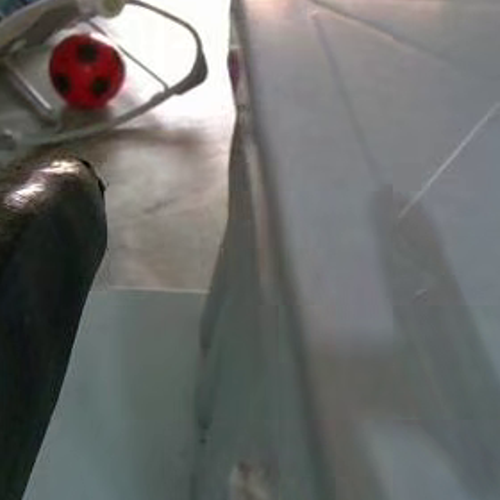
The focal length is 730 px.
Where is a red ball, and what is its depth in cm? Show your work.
Position in the image: (86, 72)
Edges: (58, 43), (112, 98)
Apparent size = sqrt((112 - 58)^2 + (98 - 43)^2) = 77 px
Real size: about 14.2 cm
Depth = focal length * real size / apparent size = 730 * 14.2 / 77 = 134.6 cm
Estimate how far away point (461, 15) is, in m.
0.328
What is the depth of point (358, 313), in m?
0.172
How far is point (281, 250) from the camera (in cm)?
18.6
